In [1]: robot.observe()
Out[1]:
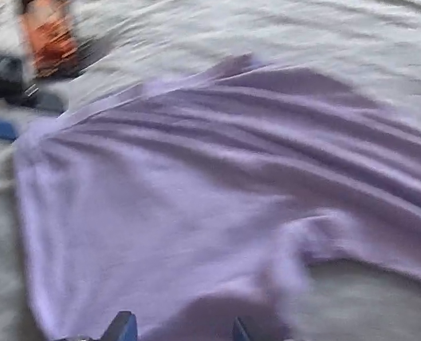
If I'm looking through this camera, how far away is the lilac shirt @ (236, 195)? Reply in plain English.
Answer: Roughly 0.265 m.
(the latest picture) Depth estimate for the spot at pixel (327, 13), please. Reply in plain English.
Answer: Maybe 0.462 m.
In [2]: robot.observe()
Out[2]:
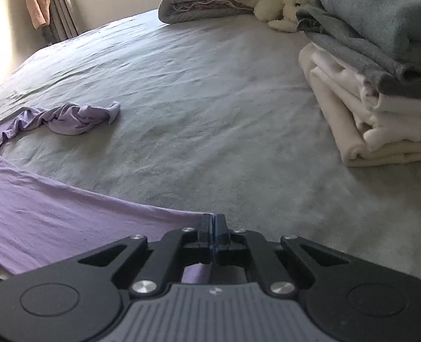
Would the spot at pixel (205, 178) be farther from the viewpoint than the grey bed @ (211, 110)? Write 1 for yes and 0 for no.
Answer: 0
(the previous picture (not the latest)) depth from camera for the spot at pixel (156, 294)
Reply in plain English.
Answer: Approximately 0.220 m.
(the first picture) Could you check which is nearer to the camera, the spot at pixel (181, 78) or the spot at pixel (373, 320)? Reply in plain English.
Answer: That would be the spot at pixel (373, 320).
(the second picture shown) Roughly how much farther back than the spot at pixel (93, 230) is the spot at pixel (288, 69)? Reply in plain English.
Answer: Depth difference is 0.136 m.
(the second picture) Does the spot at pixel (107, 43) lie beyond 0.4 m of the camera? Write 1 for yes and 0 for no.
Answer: 1
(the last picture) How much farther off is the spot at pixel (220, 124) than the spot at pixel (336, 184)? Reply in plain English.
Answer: Approximately 0.083 m.
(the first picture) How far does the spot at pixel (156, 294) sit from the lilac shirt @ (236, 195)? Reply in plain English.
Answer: 0.082 m or so.
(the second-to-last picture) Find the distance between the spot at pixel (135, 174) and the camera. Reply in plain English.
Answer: Approximately 0.297 m.
